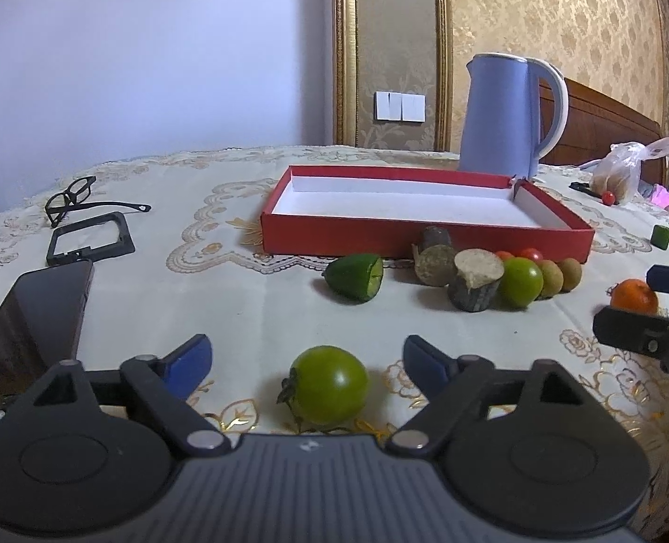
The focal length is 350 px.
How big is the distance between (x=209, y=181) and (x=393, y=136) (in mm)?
725

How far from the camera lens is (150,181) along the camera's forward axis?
500 millimetres

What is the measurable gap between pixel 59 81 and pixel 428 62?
1178 millimetres

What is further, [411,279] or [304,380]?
[411,279]

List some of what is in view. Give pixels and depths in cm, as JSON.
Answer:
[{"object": "desk", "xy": [225, 295], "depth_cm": 22.4}, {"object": "green tomato", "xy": [330, 385], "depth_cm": 13.0}, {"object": "blue kettle", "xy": [502, 112], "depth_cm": 49.1}]

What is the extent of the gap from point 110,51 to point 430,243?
1.078m

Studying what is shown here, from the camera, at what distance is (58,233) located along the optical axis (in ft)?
1.006

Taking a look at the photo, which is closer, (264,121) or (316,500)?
(316,500)

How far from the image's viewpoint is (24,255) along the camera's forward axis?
0.259 metres

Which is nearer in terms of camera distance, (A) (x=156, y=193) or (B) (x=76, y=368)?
(B) (x=76, y=368)

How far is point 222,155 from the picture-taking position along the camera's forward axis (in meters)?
0.672

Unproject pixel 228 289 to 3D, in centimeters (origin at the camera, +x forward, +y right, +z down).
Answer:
(23.1, -7.2, 1.3)

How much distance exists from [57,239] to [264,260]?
257 millimetres

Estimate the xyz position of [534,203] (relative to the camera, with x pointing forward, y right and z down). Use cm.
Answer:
(38.8, 25.6, -8.3)

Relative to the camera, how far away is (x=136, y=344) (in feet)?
0.576

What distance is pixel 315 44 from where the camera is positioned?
915 millimetres

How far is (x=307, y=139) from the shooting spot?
3.449 feet

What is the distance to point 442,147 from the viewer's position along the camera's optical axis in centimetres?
108.7
